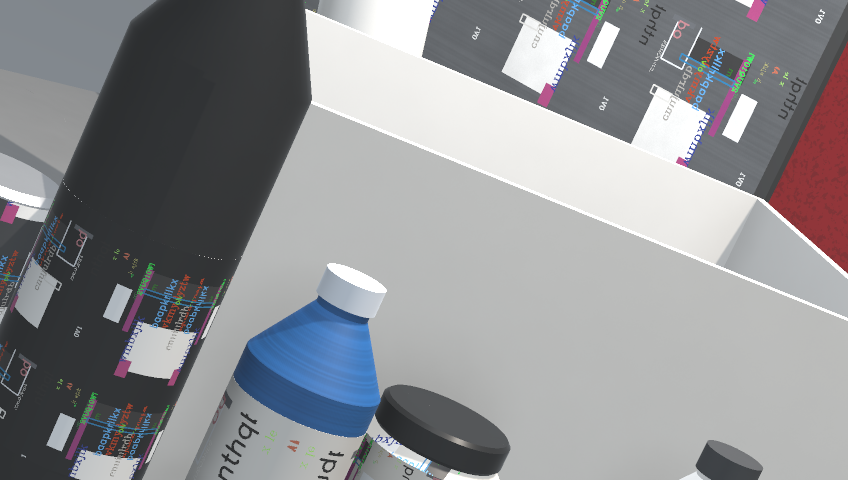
### What depth does the camera see the jar at (428,440) at, in meters? Just the number.
1.17

### Give an estimate of the distance between the bottle at (300,391) and the jar at (428,440). Give it in meters. Just the number.
0.07

### Tell me how far into the scene the spot at (759,123) sits, measured from the camera. Give it in meters. Just the number.
1.73

### Q: distance between the spot at (672,197) and the spot at (207,167), in meters? Just the number.
0.53

### Quick one: depth of the bottle at (300,391), in meters? Just the number.
1.14

### What is the depth value of the spot at (597,337), in meters? Just the number.
1.26

